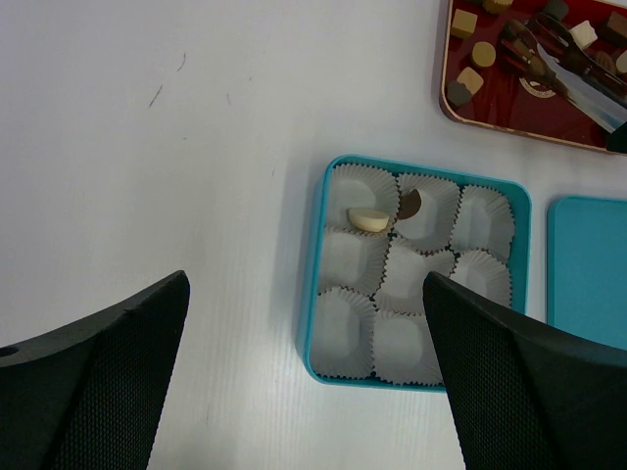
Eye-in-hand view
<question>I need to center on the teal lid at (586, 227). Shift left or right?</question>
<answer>Right.</answer>
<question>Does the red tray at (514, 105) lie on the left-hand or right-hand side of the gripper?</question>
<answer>Right.</answer>
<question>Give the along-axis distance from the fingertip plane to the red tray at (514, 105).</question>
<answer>0.277m.</answer>
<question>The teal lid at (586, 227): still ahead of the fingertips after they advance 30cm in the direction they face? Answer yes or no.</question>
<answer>No.</answer>
